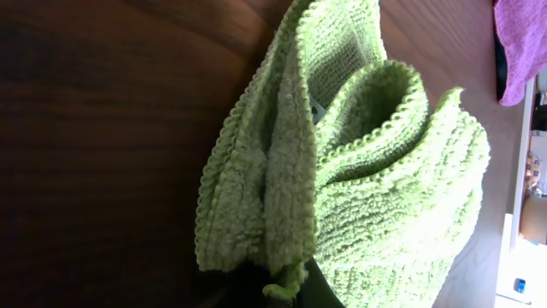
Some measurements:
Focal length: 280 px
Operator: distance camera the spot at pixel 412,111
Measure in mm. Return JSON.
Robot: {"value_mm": 80}
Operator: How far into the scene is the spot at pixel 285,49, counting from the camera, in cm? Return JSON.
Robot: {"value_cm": 8.1}
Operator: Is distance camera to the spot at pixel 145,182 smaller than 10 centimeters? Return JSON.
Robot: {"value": true}
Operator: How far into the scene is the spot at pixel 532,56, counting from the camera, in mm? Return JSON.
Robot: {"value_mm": 411}
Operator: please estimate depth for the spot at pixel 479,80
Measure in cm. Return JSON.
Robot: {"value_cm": 33.1}
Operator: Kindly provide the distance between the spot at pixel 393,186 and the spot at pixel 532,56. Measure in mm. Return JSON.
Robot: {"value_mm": 504}
